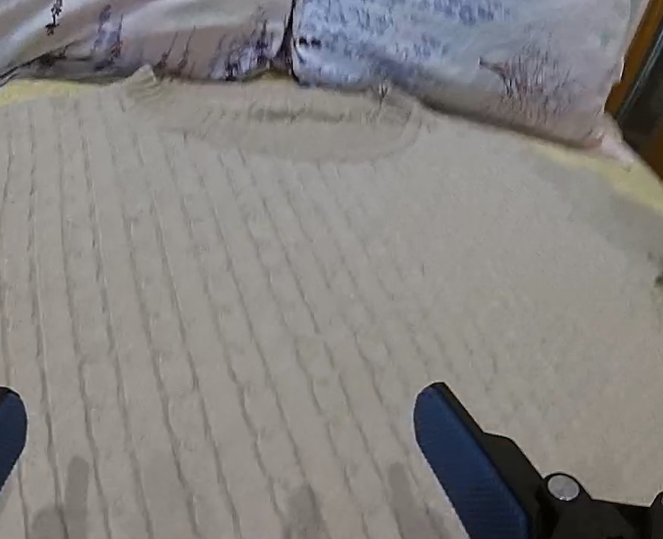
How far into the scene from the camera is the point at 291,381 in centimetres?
17.7

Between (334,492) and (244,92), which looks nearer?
(334,492)

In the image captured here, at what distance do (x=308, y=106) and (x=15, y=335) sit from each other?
245 millimetres

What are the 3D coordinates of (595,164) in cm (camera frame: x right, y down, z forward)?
(31.7, -11.7, 47.7)

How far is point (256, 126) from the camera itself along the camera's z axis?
282mm

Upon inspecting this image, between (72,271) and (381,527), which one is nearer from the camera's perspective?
(381,527)

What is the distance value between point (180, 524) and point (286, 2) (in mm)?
348

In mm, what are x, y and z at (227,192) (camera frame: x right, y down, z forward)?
(-54, -40, 237)

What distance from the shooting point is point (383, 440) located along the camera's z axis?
17.2cm

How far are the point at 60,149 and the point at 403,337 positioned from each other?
203 mm

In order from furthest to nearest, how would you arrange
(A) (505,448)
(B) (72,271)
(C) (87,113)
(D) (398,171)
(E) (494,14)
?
(E) (494,14), (D) (398,171), (C) (87,113), (B) (72,271), (A) (505,448)

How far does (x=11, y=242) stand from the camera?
0.169 m

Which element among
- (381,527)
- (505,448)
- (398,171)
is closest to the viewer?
(505,448)

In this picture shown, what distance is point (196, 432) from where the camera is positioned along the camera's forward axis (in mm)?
150

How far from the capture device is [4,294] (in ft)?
0.505

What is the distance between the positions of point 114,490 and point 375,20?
33.9cm

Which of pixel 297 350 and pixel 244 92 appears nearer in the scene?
pixel 297 350

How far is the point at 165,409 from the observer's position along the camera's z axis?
6.00 inches

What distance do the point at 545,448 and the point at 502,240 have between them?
0.139 metres

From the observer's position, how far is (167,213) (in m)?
0.214

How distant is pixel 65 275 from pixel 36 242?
0.079 feet

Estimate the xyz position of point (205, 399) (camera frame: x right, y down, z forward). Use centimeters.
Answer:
(-4.4, 4.7, 16.0)

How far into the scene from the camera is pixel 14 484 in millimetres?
113
